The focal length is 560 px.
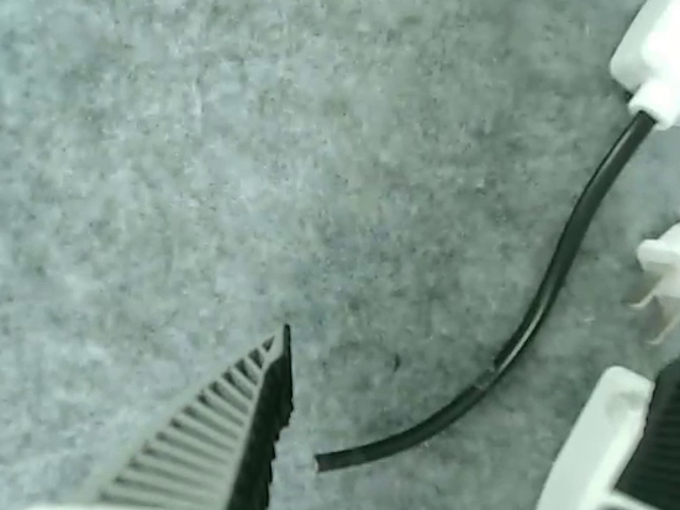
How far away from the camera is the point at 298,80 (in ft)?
0.461

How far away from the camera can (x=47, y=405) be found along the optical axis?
13.8 cm

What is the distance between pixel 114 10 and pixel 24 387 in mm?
93

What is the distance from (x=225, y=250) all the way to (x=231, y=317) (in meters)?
0.017

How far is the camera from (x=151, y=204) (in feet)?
0.453

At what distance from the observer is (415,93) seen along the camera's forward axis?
0.144m

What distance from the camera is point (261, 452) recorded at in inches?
3.81

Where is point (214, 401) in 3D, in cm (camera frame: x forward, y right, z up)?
(10.0, -2.2, -2.6)

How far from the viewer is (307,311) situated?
0.143 meters

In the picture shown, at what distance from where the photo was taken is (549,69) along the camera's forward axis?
0.147m

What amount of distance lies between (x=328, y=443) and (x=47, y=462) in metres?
0.069

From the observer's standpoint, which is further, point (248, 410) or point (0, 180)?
point (0, 180)

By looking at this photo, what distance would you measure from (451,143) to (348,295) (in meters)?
0.048

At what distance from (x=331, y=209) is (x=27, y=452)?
95 millimetres

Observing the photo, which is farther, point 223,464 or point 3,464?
point 3,464

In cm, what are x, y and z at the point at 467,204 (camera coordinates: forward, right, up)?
(14.6, 3.4, 1.3)

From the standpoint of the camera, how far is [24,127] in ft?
0.440

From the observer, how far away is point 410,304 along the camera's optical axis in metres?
0.146

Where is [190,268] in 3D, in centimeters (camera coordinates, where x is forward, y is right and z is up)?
(14.0, -3.7, -0.3)

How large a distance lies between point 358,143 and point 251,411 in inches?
2.95

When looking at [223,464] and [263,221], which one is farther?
[263,221]
